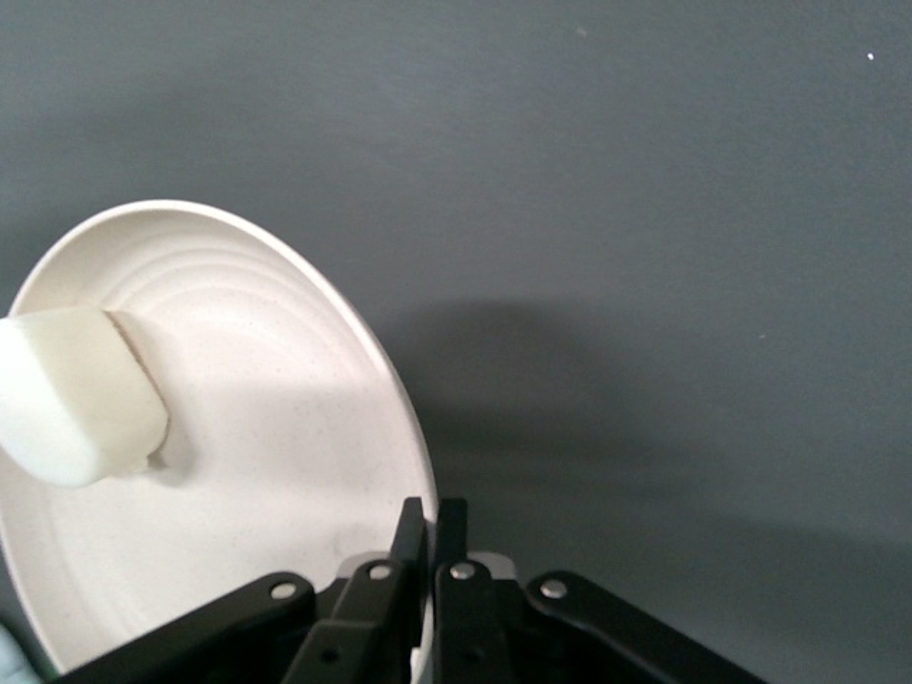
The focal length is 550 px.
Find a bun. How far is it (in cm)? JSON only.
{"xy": [79, 396], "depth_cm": 18.8}
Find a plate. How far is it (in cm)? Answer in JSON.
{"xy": [271, 470], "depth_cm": 19.9}
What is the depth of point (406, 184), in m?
0.279
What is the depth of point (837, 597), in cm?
23.7
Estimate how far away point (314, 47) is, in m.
0.286
